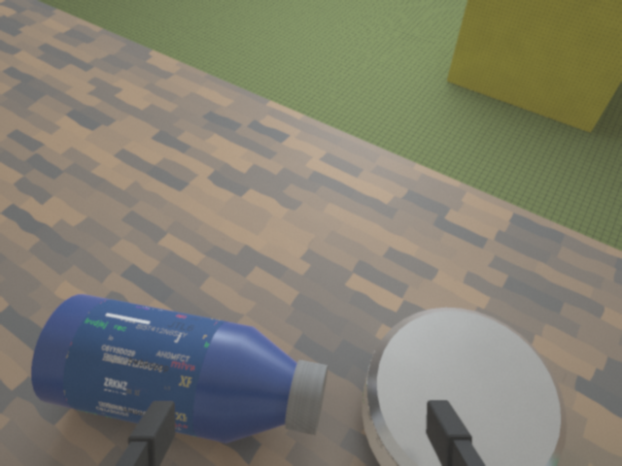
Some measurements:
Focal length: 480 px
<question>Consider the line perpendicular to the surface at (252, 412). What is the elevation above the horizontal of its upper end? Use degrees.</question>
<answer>roughly 35°</answer>
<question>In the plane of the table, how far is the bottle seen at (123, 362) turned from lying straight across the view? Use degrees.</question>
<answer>roughly 12°</answer>
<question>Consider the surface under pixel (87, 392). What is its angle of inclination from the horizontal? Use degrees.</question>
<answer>roughly 57°</answer>
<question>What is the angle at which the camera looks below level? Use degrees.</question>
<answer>roughly 53°</answer>
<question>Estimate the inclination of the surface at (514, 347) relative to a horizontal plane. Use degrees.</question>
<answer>roughly 0°</answer>
